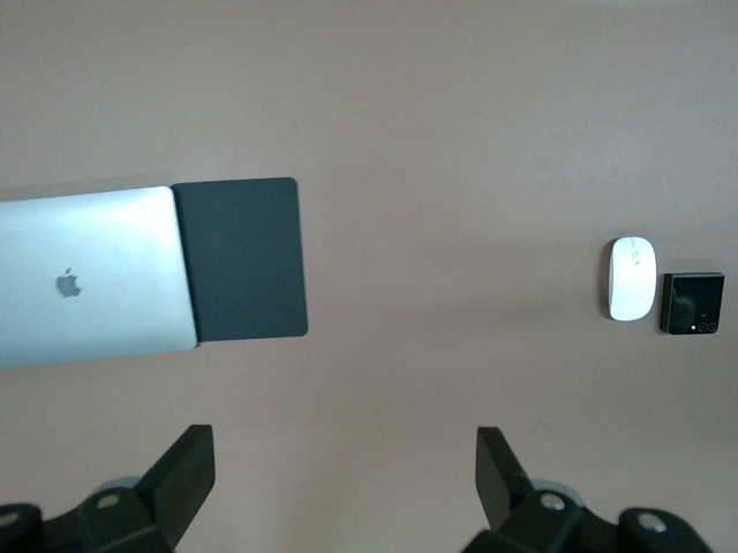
The z-distance from the camera to the mouse near <632, 279> is 57.9cm.
The phone near <691, 303> has a depth from the camera of 60.0cm.
The distance from the laptop near <92, 277> to the mouse near <632, 279> is 69.7cm.
The depth of the point at <278, 66> is 54.3cm.
The laptop near <92, 277> appears at a camera distance of 56.7cm.
From the viewpoint of this photo, the point at <534, 57> is 55.4cm away.
In this image, the depth of the point at <471, 504> is roughly 64.8cm.
